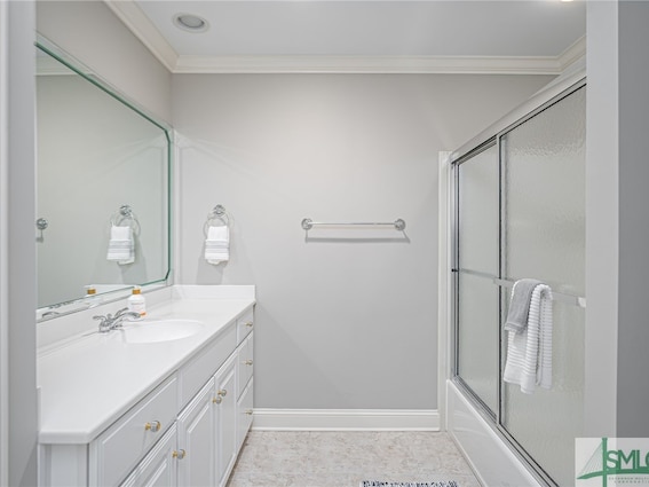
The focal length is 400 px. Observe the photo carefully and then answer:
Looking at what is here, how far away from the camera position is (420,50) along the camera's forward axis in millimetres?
2472

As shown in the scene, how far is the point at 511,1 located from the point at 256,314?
226 cm

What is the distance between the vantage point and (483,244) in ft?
6.99

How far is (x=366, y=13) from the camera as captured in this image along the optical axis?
2.07m

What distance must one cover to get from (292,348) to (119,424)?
1.70 m

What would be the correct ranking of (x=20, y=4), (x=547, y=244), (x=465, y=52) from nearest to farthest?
(x=20, y=4), (x=547, y=244), (x=465, y=52)

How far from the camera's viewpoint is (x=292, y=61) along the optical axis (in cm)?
256

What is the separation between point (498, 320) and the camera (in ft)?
6.31

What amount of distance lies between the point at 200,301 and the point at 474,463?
1.81m

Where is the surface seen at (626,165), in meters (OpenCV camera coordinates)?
(0.63, -0.16, 0.82)

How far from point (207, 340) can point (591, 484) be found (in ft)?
4.28

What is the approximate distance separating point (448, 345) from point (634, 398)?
182cm

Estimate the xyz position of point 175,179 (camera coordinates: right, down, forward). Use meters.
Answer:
(-0.98, -0.42, 2.60)

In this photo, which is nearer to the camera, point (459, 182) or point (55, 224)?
point (55, 224)

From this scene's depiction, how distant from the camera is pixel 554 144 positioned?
4.76 ft

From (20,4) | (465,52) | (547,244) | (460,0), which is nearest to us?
(20,4)

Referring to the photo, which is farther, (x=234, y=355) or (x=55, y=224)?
(x=234, y=355)

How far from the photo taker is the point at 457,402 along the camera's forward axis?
2387 mm

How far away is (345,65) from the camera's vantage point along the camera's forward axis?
2.57 meters

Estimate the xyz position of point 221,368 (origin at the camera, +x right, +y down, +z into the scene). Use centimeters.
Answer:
(-47, 57, 182)

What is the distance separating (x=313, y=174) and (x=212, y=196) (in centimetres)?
68

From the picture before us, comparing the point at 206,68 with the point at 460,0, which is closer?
the point at 460,0

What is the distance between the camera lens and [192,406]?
4.77ft
